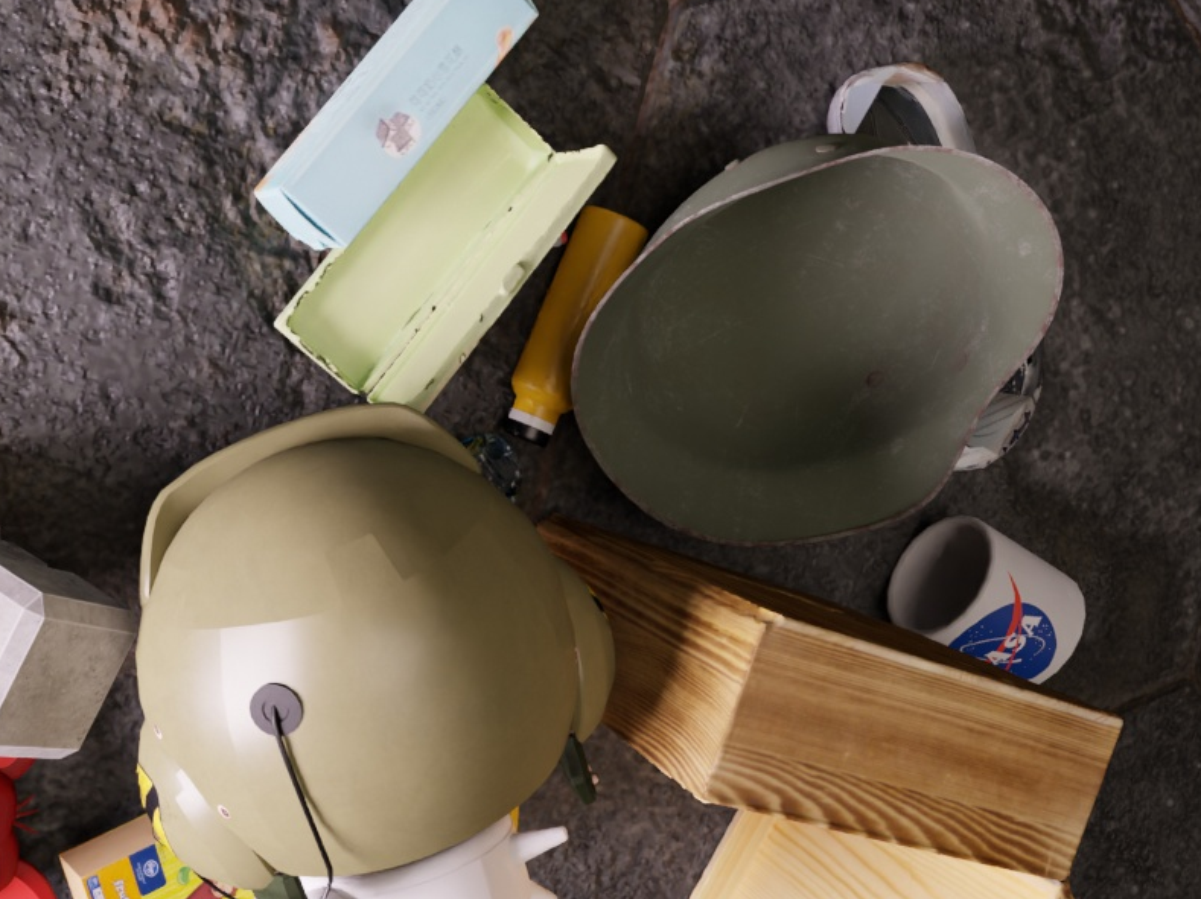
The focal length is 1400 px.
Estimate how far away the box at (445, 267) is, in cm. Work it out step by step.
Edge pixels: (536, 131), (340, 383)
Real size ≈ 17.8 cm
Size in pixels = √((536 − 340)² + (383 − 131)²) = 319 px
Depth = focal length × real size ÷ size in pixels = 1400 × 17.8 ÷ 319 = 78.1 cm
